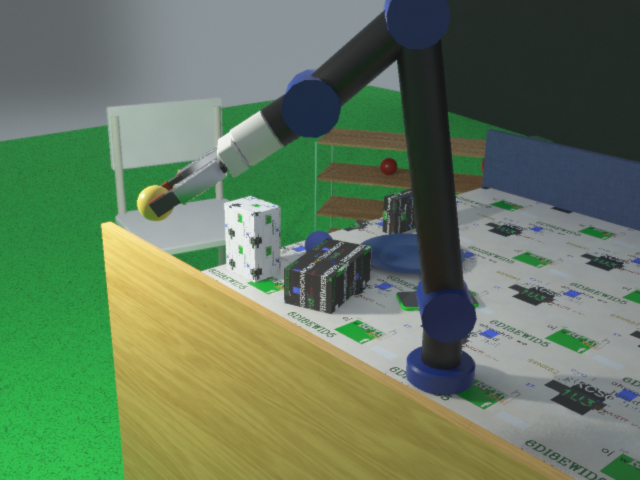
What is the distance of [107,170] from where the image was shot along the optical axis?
504.3 centimetres

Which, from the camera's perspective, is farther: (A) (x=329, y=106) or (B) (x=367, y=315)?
(B) (x=367, y=315)

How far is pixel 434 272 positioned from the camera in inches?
48.10

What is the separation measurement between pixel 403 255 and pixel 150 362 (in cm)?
62.5

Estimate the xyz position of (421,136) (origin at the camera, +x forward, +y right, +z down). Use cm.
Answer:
(114.5, 14.6, -14.9)

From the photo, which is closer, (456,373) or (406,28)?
(406,28)

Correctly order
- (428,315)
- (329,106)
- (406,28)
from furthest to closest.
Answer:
(428,315)
(329,106)
(406,28)

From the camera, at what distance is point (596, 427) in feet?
3.920

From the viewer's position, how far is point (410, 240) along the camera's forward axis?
74.33 inches

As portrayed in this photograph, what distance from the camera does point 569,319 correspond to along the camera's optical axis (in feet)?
5.022

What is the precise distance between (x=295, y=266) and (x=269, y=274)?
0.149 m

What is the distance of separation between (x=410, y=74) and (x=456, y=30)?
575.0cm

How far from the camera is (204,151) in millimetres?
2971

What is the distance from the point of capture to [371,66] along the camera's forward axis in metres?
1.125

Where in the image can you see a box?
(327, 275)

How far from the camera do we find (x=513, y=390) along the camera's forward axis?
1.289 metres

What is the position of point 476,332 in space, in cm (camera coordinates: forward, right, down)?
(147.6, 29.0, 17.2)

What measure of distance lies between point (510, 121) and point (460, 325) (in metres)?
5.218
